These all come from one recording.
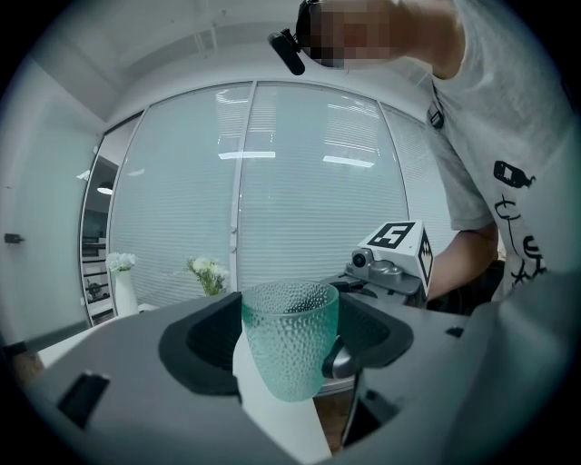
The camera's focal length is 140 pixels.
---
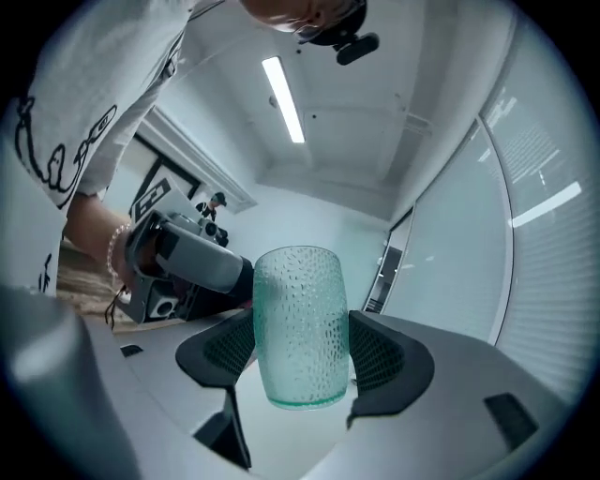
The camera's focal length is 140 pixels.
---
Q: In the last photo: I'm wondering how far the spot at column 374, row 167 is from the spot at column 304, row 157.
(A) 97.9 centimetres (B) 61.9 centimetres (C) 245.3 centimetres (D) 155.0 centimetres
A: (D)
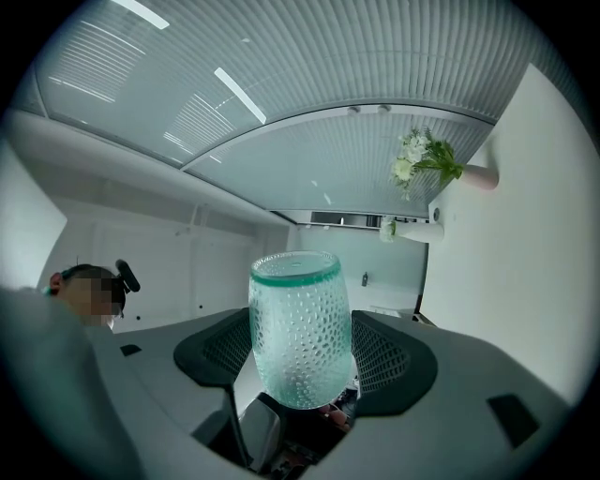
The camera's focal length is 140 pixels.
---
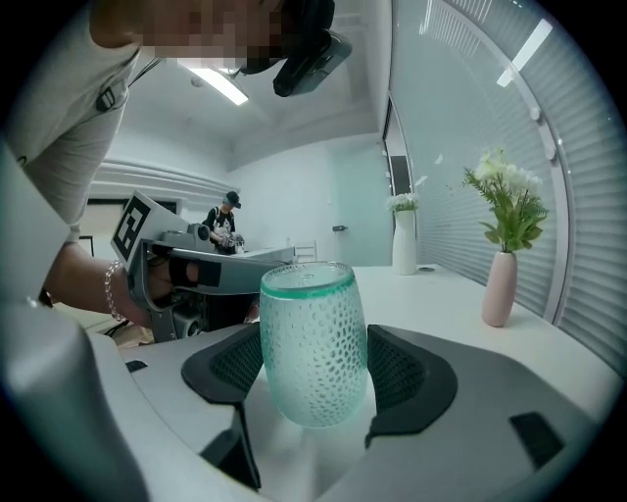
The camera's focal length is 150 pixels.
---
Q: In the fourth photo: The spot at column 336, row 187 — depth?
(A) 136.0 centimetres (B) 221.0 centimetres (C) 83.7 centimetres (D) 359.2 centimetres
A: (B)
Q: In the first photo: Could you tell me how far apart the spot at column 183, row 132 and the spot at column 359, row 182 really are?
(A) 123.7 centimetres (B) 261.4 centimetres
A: (A)
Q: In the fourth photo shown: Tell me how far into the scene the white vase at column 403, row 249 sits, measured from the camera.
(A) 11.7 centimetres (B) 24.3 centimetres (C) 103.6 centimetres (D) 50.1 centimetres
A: (D)
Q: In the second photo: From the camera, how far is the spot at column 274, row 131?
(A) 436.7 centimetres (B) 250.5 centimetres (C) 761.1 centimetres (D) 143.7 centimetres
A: (B)
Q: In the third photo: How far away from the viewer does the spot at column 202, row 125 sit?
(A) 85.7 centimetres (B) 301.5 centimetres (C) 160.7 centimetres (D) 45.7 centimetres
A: (D)
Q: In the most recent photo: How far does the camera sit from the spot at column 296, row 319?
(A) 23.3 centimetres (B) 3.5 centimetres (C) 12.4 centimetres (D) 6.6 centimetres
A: (D)
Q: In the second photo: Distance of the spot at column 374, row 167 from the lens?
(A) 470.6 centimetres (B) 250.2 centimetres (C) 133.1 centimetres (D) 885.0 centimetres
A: (B)
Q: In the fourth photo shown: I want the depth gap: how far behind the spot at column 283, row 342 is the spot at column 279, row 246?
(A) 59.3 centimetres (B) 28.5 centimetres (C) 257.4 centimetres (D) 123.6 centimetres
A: (C)
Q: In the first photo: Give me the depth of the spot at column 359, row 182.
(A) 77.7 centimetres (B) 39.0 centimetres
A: (A)
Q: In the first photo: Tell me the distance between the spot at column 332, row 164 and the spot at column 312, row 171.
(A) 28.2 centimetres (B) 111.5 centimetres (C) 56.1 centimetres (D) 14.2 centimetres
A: (D)
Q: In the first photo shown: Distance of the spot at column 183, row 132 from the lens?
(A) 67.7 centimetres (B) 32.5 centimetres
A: (A)
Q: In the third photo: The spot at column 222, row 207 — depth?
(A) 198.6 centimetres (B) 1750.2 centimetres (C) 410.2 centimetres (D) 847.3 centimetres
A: (A)
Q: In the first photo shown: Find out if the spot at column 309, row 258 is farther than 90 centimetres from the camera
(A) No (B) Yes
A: (A)
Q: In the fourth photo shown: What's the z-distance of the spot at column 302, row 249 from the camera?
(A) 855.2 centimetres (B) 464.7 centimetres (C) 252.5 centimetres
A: (C)
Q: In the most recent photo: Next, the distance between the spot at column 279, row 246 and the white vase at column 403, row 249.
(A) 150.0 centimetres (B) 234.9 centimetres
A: (B)
